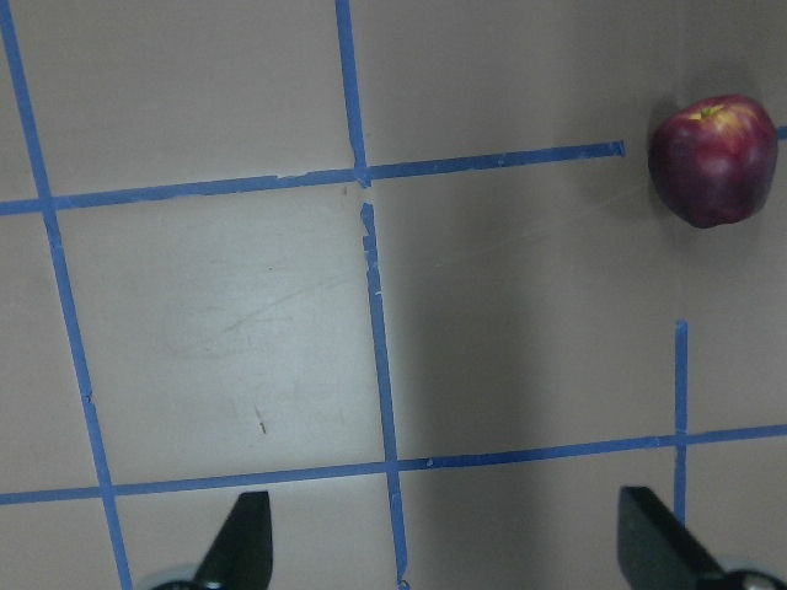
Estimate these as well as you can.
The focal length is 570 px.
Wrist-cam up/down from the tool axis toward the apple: Up.
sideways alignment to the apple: Right 186 millimetres.
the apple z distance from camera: 363 millimetres.
